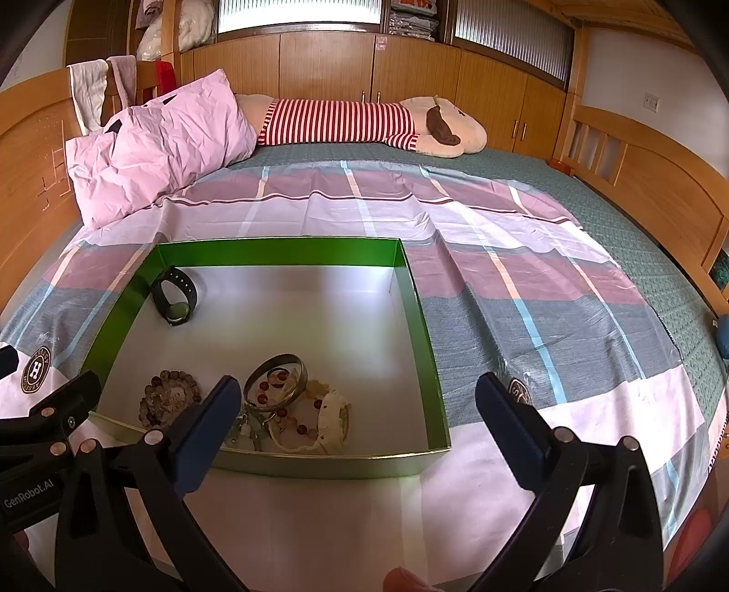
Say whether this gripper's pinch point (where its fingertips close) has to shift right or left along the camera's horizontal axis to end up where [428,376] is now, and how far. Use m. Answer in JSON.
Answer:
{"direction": "right", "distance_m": 0.044}

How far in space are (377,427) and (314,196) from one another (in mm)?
415

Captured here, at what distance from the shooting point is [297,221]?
435mm

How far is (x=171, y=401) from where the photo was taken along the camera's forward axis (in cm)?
19.7

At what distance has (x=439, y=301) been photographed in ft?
1.038

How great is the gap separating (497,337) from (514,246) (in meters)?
0.252

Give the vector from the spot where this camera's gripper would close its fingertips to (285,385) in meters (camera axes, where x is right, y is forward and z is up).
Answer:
(-0.059, 0.079, -0.032)

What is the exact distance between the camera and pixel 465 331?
0.284 m

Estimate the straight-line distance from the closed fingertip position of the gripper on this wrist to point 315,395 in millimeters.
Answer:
95

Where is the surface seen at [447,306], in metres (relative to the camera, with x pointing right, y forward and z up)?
(0.101, 0.312, -0.010)

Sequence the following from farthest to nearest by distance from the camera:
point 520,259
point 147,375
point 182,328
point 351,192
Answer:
point 351,192 → point 520,259 → point 182,328 → point 147,375

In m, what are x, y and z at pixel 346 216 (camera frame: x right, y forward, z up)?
(-0.021, 0.455, 0.136)

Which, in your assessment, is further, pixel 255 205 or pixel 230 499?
pixel 255 205

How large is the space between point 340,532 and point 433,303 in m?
0.250

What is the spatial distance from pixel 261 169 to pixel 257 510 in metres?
0.685

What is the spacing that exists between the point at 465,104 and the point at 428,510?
4.558ft

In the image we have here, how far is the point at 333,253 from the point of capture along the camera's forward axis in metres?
0.281

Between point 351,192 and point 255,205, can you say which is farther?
point 351,192

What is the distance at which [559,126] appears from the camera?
102.0cm

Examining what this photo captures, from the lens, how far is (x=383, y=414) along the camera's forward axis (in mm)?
216

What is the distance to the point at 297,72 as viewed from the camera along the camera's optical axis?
84.4 centimetres

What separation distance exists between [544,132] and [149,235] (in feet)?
5.546

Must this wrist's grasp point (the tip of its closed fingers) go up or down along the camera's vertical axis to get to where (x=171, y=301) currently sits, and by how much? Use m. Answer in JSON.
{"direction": "up", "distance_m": 0.032}

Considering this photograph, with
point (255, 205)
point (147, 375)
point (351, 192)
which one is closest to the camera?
point (147, 375)

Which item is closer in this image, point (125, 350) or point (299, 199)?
point (125, 350)

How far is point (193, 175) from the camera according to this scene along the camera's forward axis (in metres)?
0.552

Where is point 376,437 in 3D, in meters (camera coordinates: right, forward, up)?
(0.013, 0.201, -0.110)
